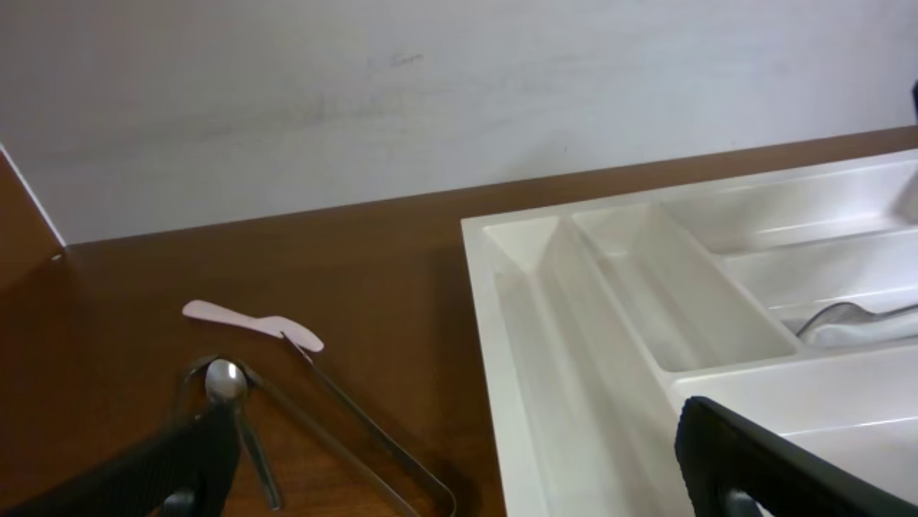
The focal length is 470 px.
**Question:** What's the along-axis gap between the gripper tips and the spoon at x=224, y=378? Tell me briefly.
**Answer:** About 19.8 centimeters.

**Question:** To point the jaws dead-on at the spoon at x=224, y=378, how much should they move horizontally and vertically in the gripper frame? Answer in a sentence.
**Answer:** Move the gripper 17.5 centimeters to the left and 15.8 centimeters down.

